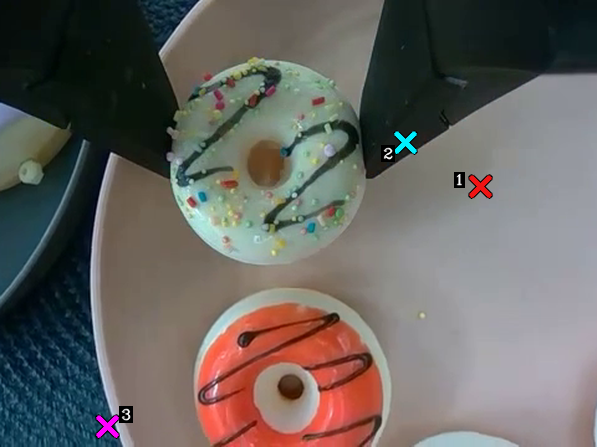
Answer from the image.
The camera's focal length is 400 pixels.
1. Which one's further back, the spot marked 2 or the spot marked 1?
The spot marked 1.
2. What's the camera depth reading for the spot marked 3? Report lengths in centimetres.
About 12.4 centimeters.
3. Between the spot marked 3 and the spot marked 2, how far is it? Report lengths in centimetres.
About 12.1 centimeters.
